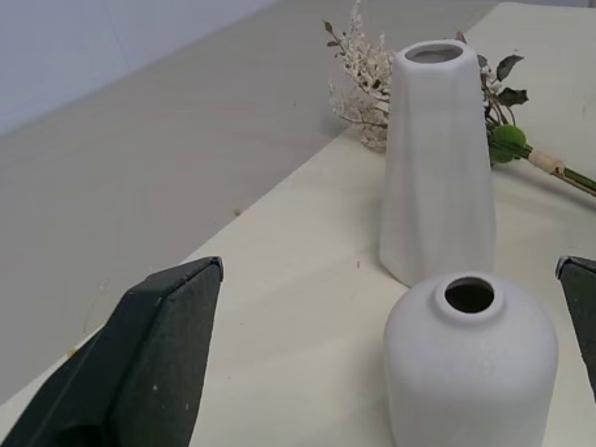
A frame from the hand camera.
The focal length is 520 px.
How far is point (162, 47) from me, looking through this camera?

79.0 cm.

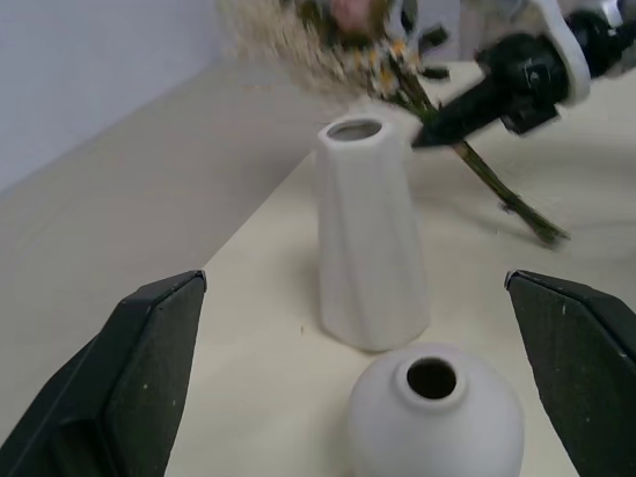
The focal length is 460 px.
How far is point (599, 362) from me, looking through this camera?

7.2 cm.

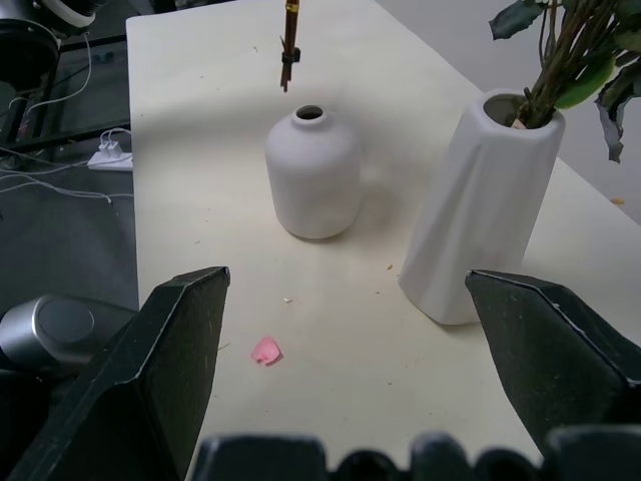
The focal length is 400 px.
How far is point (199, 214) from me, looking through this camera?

34.7 cm.

